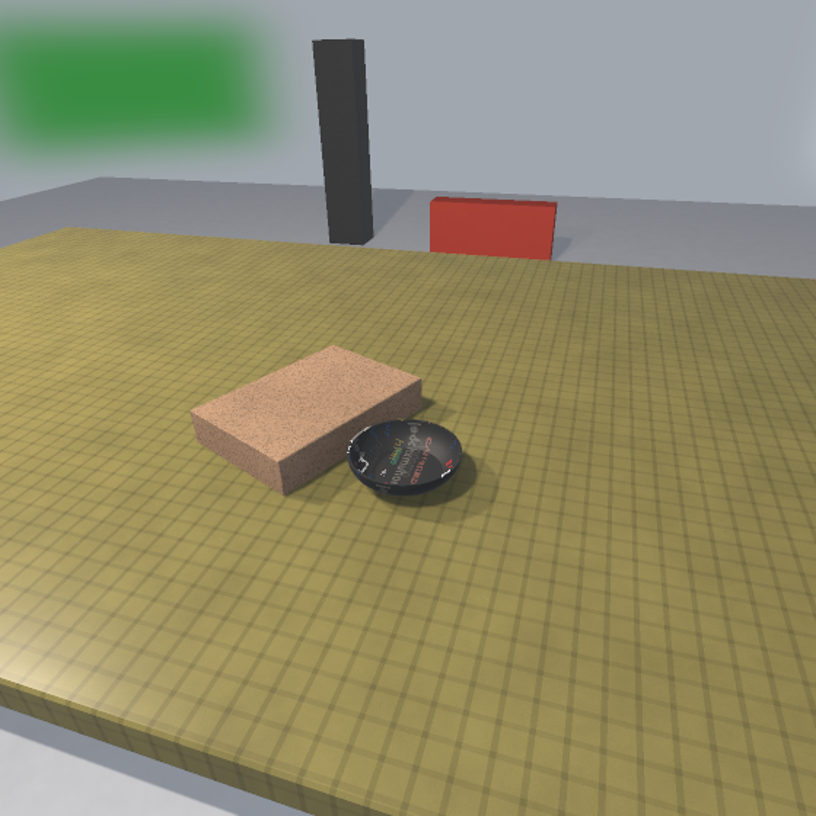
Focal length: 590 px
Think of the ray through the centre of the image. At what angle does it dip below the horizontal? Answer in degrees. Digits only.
31
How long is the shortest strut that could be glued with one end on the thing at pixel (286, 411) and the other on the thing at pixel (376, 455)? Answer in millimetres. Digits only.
11
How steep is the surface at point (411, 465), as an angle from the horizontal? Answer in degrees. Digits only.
0
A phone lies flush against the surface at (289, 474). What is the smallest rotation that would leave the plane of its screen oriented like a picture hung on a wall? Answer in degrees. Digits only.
0
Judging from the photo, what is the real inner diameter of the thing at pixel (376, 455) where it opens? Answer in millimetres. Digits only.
86
